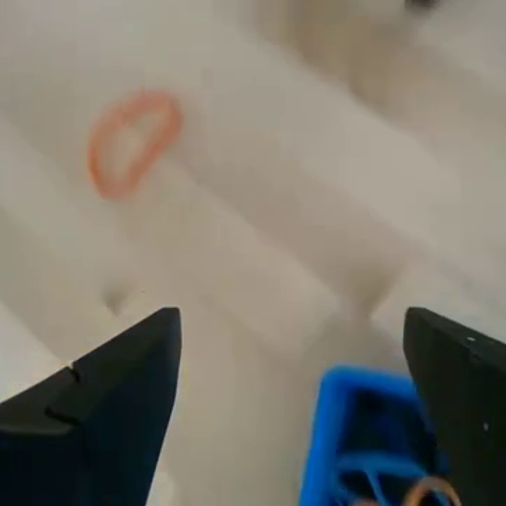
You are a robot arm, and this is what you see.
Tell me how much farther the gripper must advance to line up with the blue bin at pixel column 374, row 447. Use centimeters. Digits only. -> 7.3
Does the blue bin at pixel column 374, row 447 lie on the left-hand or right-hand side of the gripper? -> right
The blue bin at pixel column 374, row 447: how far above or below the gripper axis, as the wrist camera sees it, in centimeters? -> down by 10.6
